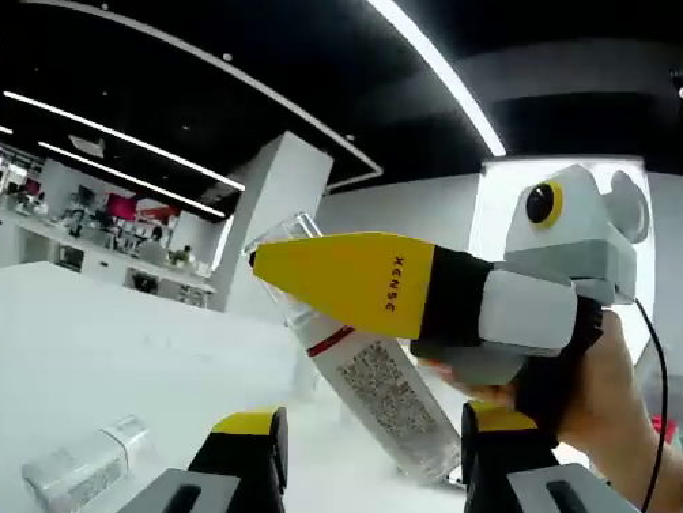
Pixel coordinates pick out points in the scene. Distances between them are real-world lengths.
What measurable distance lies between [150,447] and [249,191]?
3245 mm

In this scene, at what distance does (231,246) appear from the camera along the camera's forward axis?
2957mm

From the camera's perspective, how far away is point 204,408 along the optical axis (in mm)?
262

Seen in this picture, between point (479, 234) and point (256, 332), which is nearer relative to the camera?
point (256, 332)

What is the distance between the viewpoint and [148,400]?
22.5 centimetres

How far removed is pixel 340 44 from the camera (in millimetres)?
1866

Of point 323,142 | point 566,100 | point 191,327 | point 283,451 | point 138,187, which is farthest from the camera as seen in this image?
point 138,187

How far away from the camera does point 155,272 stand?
7.126 feet

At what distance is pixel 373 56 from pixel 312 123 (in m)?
1.00

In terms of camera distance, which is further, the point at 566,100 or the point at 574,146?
the point at 574,146

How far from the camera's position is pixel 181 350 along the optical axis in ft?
1.43

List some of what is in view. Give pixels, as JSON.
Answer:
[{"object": "clear glass bottle", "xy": [89, 461]}, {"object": "white tabletop", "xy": [41, 342]}, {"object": "clear tube-shaped bottle", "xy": [381, 389]}]

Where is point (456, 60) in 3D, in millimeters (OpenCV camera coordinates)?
(829, -1530, 1710)

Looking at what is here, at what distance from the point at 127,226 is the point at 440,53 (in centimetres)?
459.3

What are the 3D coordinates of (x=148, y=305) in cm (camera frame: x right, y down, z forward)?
(-55.7, 12.7, 68.6)

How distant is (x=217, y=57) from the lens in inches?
76.03

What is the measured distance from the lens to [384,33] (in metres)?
1.67

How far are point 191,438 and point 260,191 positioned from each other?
114.51 inches
